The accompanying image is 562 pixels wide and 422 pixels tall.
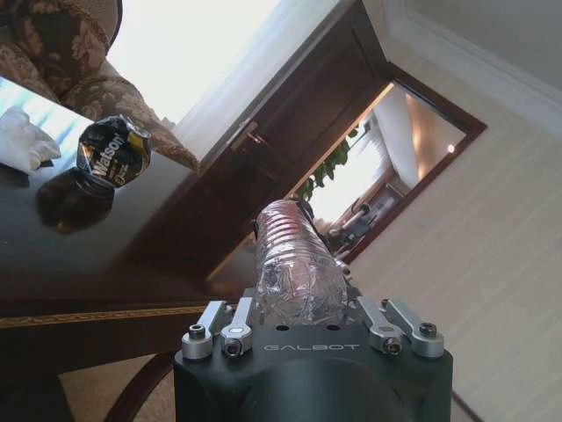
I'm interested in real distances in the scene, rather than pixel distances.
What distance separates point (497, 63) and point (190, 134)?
217.0cm

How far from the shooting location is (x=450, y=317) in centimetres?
219.0

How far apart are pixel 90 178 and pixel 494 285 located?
232.8 cm

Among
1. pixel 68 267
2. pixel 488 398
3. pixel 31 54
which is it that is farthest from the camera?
pixel 488 398

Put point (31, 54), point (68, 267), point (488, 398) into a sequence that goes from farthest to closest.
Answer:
1. point (488, 398)
2. point (31, 54)
3. point (68, 267)

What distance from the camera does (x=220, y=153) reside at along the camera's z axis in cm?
229.2

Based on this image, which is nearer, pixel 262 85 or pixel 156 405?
pixel 156 405

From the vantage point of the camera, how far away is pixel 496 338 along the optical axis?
6.756ft

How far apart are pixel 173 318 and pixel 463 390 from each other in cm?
225.2

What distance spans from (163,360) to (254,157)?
1818mm

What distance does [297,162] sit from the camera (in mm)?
2736

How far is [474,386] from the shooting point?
205.9 centimetres

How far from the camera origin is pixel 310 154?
2.763m

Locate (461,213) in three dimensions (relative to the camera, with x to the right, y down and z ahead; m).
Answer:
(1.191, -0.019, 2.284)

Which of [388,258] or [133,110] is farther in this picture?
[388,258]

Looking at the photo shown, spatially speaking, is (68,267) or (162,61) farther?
(162,61)

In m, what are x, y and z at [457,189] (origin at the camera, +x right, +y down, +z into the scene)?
(1.187, -0.179, 2.321)

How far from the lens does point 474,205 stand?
88.96 inches

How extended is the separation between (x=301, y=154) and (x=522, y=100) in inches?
60.02

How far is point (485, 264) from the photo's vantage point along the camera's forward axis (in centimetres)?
216.6

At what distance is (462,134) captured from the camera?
2481 millimetres

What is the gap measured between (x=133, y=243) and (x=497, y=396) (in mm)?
2357

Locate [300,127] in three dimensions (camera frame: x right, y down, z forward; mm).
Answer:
(138, -647, 2519)
